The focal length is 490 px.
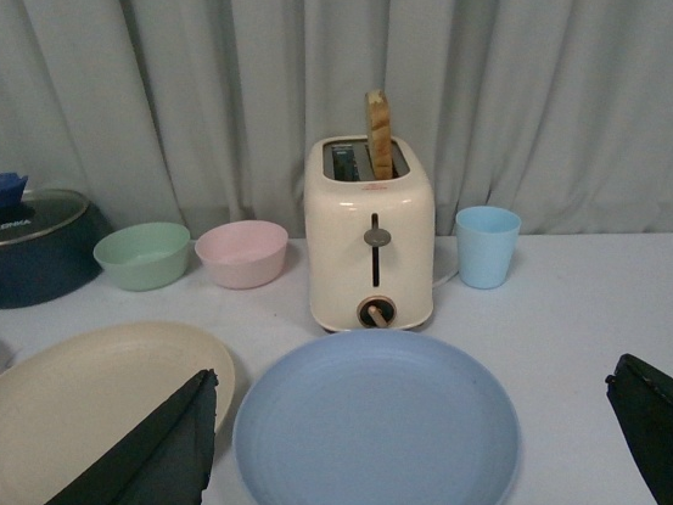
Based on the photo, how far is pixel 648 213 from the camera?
2.199ft

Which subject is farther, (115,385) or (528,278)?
(528,278)

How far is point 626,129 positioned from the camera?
598 millimetres

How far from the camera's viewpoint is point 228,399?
16.51 inches

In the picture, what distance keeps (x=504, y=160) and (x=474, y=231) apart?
0.442 ft

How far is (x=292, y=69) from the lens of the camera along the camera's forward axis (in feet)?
1.89

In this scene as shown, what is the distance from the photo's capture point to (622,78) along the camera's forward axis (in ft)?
1.86

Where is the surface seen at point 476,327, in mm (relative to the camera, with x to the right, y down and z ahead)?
(153, 83, 522)

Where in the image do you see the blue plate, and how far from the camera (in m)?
[375, 438], 0.392 m

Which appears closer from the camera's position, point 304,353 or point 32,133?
point 304,353

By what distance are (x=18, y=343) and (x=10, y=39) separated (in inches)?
13.62

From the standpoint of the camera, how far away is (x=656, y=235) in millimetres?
684

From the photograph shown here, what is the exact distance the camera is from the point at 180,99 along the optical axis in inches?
23.87

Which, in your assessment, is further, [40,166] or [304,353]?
[40,166]

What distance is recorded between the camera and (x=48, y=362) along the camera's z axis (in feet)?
1.55

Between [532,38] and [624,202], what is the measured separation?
0.28 m

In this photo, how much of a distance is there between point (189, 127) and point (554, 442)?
53.9cm

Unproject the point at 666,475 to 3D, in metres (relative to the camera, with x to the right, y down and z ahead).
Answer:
(0.058, 0.039, 0.081)
